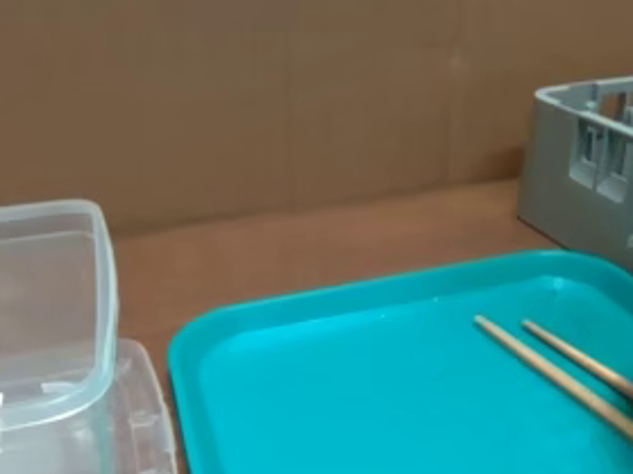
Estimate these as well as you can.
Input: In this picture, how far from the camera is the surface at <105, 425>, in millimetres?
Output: 252 millimetres
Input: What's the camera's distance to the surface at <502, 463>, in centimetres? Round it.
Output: 34 centimetres
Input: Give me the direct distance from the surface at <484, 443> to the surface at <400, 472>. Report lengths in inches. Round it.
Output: 2 inches
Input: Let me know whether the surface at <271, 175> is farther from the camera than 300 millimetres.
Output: yes
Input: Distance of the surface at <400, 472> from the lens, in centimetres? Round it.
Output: 34 centimetres
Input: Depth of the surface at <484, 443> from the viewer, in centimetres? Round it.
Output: 36 centimetres
